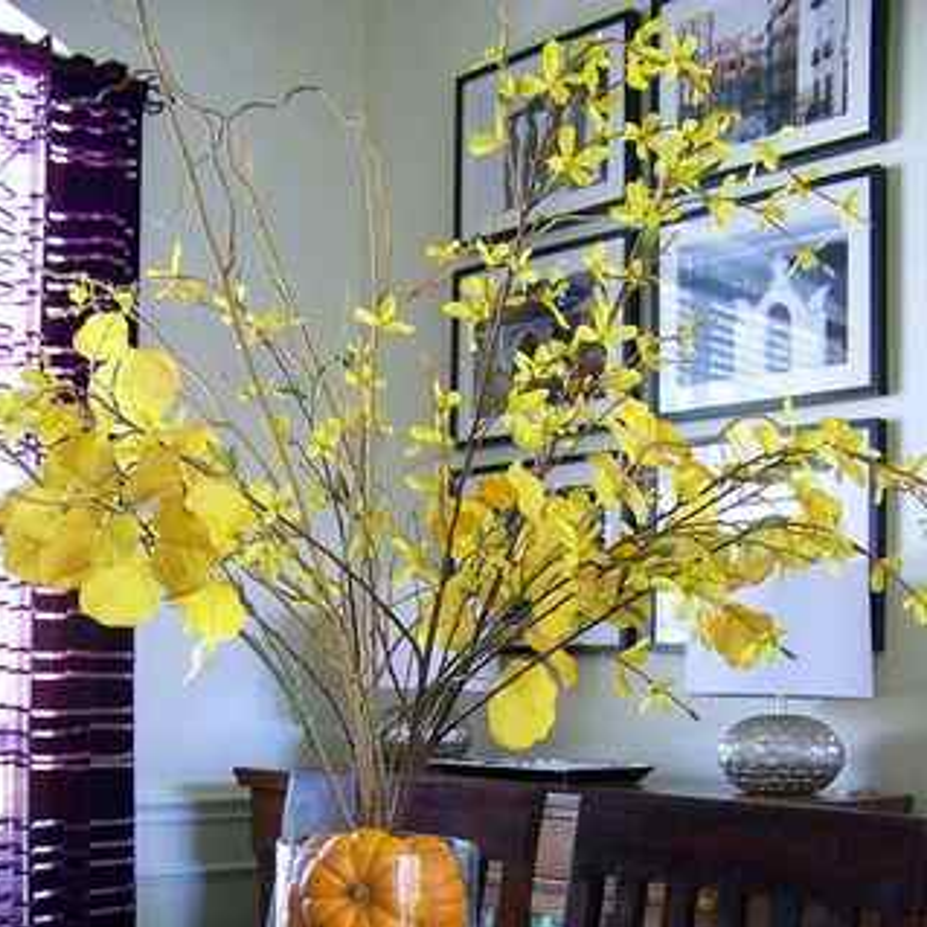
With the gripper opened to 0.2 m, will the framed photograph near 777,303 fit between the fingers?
no
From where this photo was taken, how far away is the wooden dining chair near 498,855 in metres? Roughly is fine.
2.7 m from the camera.
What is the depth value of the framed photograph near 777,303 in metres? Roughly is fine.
Its depth is about 3.6 m.
